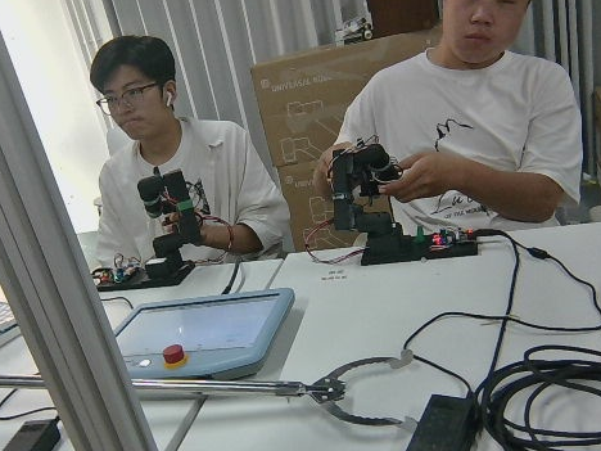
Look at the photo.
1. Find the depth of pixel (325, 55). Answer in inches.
108.1 in
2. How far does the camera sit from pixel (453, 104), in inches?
54.8 in
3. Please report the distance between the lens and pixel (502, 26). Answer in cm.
125.6 cm
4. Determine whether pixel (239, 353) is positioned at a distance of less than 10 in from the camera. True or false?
false
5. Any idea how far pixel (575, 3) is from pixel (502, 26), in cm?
198.9 cm
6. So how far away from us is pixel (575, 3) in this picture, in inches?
115.0 in
